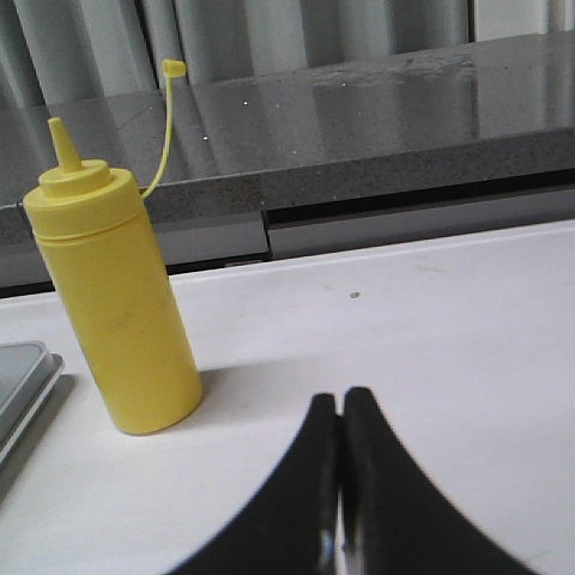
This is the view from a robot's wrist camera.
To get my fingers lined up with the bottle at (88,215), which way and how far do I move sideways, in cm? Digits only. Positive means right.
-14

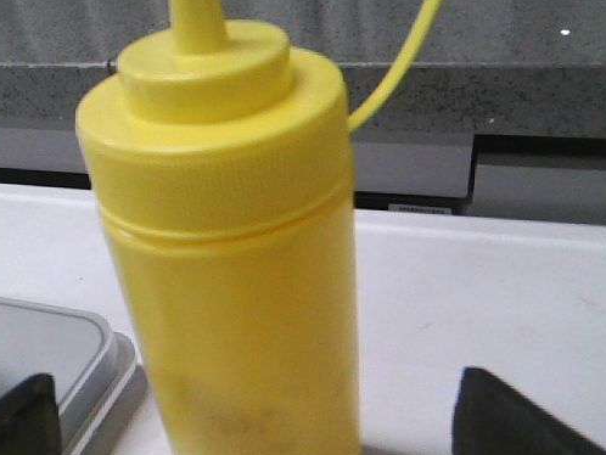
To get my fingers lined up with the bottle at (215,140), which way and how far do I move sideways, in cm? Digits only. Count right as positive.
-1

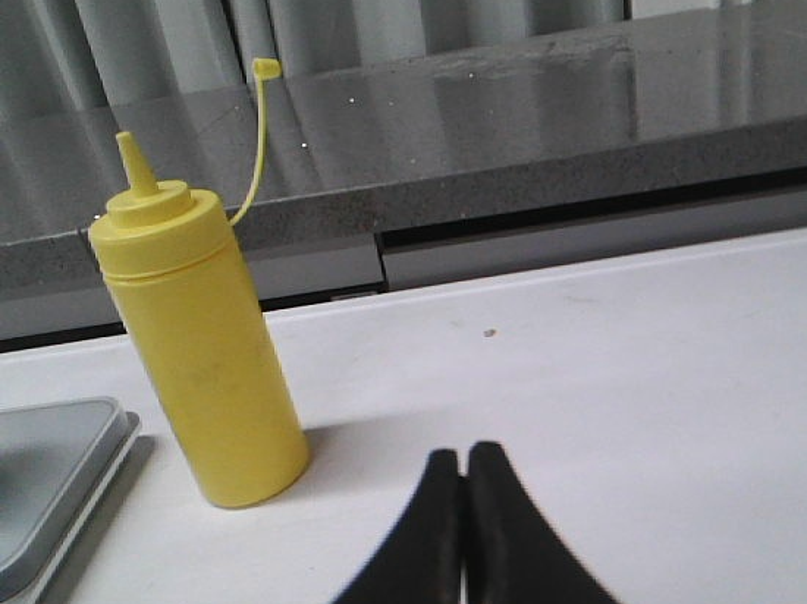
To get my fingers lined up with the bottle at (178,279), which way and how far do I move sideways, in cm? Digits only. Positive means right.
-13

